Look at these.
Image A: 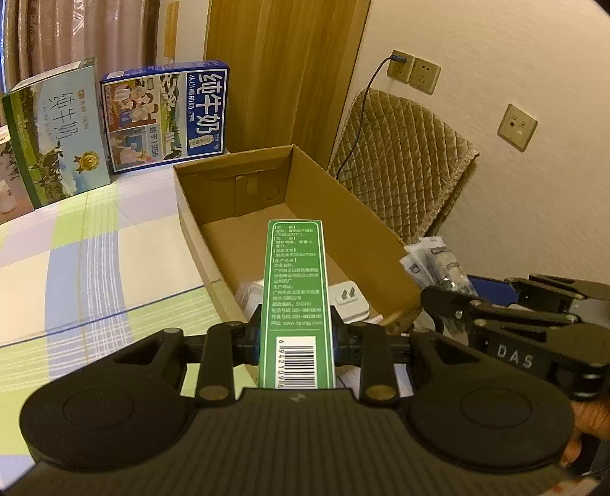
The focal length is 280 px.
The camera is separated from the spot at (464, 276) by 18.7 centimetres.
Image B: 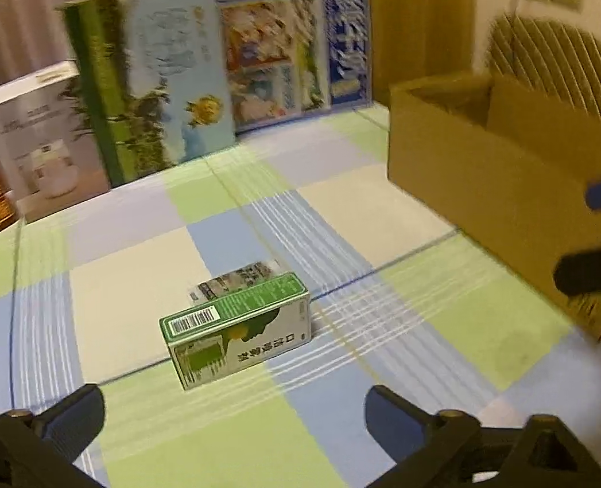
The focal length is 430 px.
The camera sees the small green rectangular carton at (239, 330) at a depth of 31.4 centimetres.
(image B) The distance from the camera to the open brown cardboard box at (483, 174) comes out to 41.0 centimetres.
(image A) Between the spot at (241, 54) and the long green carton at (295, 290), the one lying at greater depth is the spot at (241, 54).
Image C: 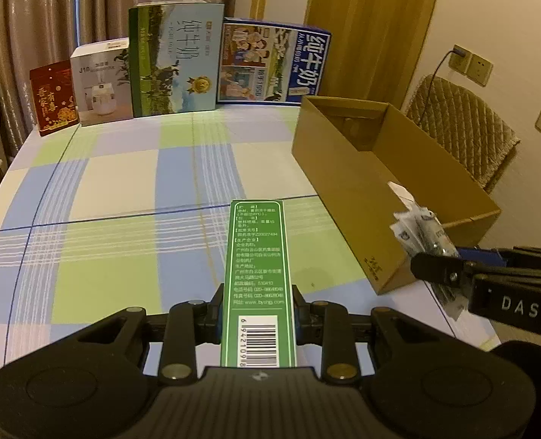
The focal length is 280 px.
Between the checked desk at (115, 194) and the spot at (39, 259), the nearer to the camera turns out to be the spot at (39, 259).
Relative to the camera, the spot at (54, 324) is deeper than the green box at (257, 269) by 12.6 centimetres.
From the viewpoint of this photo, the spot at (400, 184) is 55.9 centimetres away.
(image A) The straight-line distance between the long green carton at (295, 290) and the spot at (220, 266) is 32.9 centimetres.
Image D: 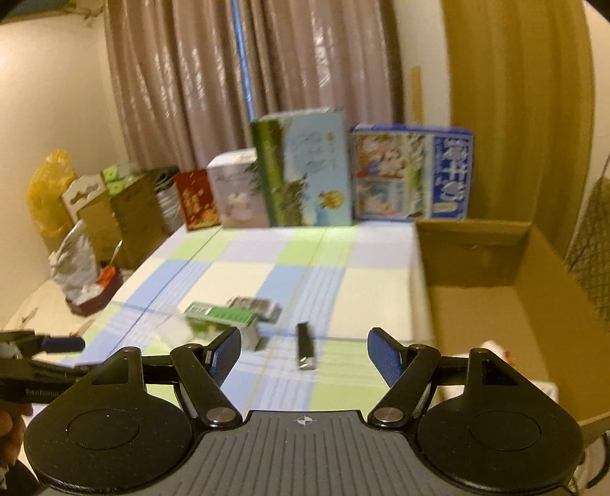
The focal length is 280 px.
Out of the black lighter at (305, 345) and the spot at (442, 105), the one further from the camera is the spot at (442, 105).
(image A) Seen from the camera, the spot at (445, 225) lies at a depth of 75.4 centimetres.
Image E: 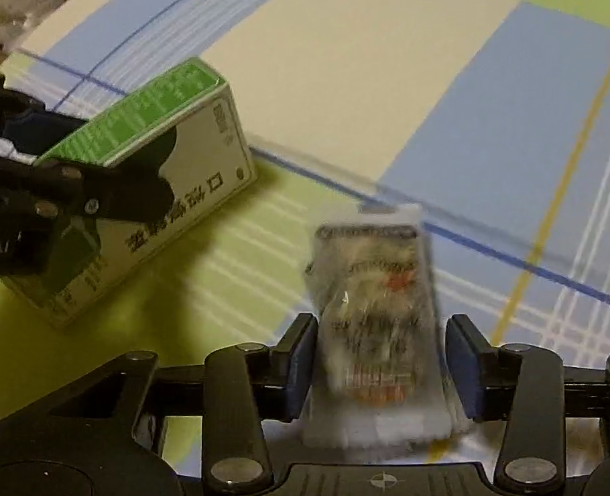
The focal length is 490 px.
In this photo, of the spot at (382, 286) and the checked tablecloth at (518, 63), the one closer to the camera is the spot at (382, 286).
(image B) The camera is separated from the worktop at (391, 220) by 49.4 centimetres.
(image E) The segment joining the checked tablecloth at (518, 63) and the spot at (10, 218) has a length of 24.0 centimetres.
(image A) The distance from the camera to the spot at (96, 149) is 45.4 centimetres.
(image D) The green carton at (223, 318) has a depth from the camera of 39.9 centimetres.
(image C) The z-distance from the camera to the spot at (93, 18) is 92.9 centimetres.
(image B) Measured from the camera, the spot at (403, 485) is 6.5 centimetres away.
